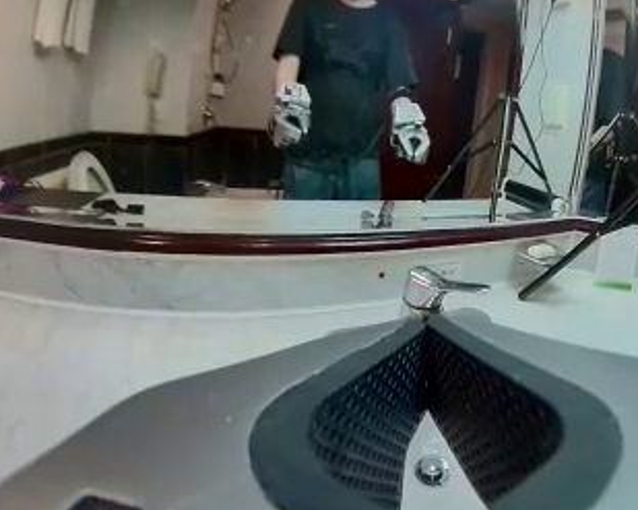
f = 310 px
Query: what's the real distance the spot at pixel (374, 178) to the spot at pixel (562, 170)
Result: 69.9 cm
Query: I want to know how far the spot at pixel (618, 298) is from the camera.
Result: 46.2 cm
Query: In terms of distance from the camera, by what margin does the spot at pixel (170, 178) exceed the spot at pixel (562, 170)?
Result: 95.9 cm
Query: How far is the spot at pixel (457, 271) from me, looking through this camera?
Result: 54.4 cm
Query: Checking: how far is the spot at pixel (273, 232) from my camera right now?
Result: 47.4 cm
